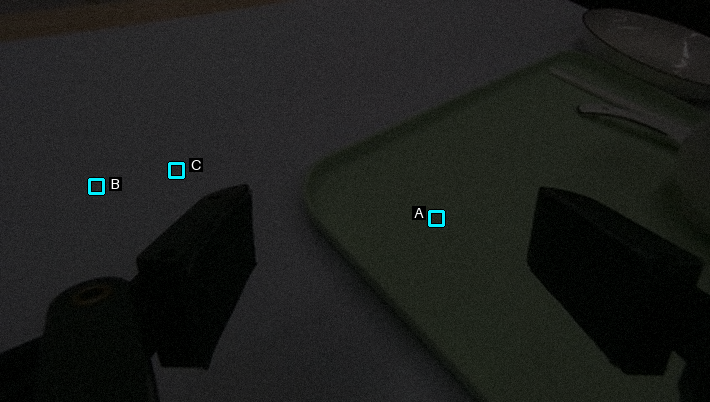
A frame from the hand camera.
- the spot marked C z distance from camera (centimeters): 21.5
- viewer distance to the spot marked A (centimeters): 21.5
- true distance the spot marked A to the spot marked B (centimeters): 19.2
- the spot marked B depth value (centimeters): 19.9
